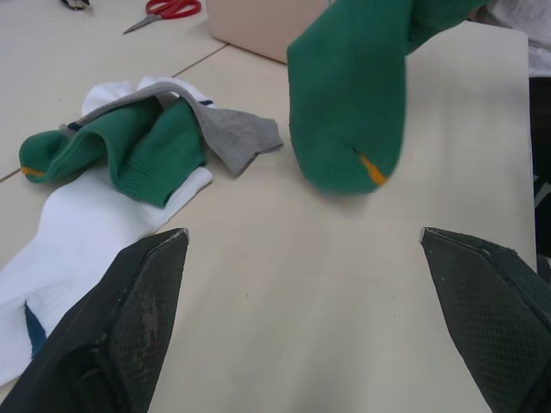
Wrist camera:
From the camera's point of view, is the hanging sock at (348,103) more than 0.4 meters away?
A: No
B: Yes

A

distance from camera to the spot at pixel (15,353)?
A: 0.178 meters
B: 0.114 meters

A

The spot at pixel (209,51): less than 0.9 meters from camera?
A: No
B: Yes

B

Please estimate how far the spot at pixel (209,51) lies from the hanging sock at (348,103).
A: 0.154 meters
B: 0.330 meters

B

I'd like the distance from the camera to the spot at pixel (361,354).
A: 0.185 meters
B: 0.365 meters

A

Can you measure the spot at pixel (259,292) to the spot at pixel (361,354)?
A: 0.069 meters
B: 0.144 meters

A

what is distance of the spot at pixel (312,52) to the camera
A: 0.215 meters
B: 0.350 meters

A

